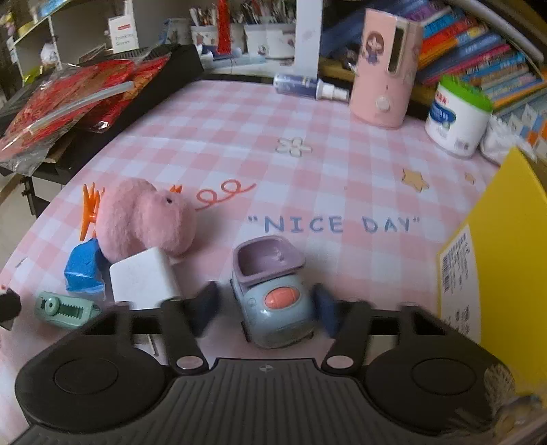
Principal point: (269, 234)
### xyz of the pink plush relative to the camera, in centimeters, axes x forward, y right, z down.
(15.6, -7.8, -0.6)

### Tell me the x, y and z of the blue-grey toy car as seen from the camera, in centimeters, with x forward, y right, z down.
(11.0, 0.5, 3.3)

### What is the position of the green clip expressed in the camera frame? Axes: x forward, y right, z down. Answer in centimeters.
(13.5, -14.3, 5.8)

